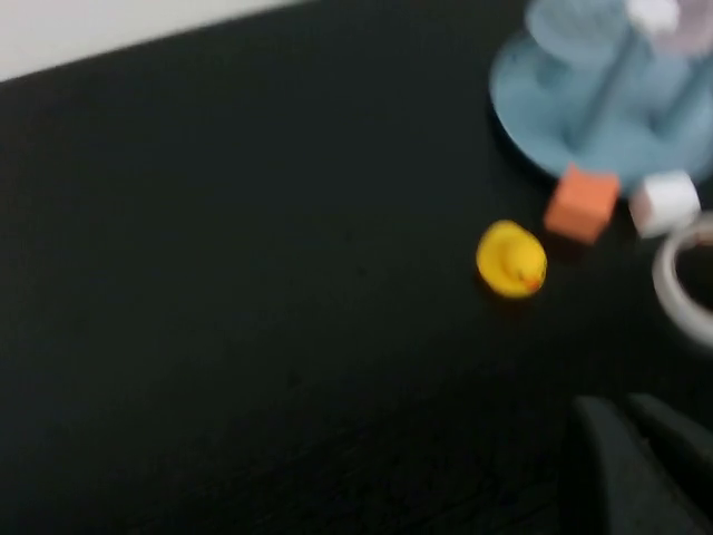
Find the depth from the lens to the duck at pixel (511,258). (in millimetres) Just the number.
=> 470
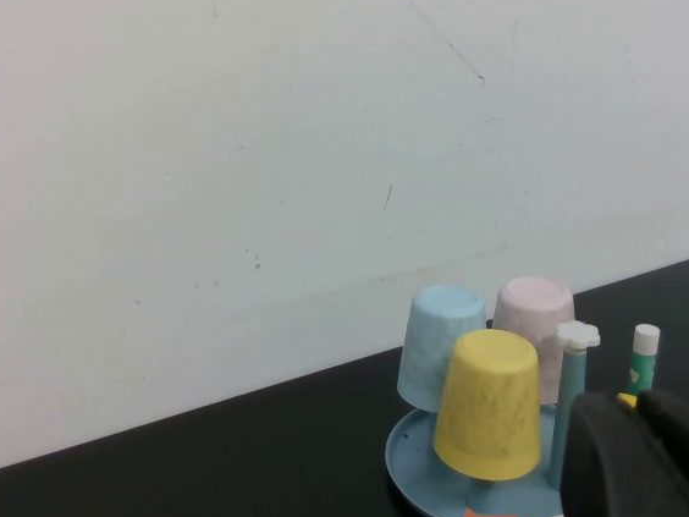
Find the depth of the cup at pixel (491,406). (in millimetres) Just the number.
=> 451
